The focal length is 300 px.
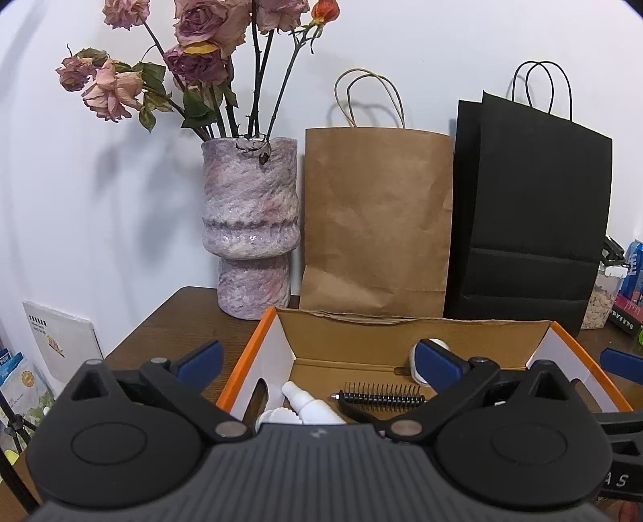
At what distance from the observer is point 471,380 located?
3.14 inches

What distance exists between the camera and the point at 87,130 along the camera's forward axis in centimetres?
43.3

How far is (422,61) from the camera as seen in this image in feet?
1.160

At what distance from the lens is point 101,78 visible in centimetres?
19.9

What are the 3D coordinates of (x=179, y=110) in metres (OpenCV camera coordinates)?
(-0.168, -0.190, 0.296)

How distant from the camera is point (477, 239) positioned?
0.331 m

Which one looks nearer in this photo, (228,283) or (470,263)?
(470,263)

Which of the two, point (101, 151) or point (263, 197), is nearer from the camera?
point (263, 197)

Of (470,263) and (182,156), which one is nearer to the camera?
(470,263)

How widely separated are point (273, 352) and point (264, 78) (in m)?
0.389

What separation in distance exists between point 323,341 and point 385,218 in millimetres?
179

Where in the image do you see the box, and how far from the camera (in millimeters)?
(414, 325), 290 millimeters

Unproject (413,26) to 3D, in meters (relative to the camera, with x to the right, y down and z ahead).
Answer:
(0.143, -0.371, 0.331)

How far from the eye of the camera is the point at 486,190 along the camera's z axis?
1.027 ft

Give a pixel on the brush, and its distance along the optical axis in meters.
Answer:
(380, 396), 0.250 meters

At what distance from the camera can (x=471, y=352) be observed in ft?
0.966

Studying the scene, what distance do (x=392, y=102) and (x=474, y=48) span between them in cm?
18.0

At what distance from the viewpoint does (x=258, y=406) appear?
0.210 m

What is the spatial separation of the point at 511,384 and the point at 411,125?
408 millimetres
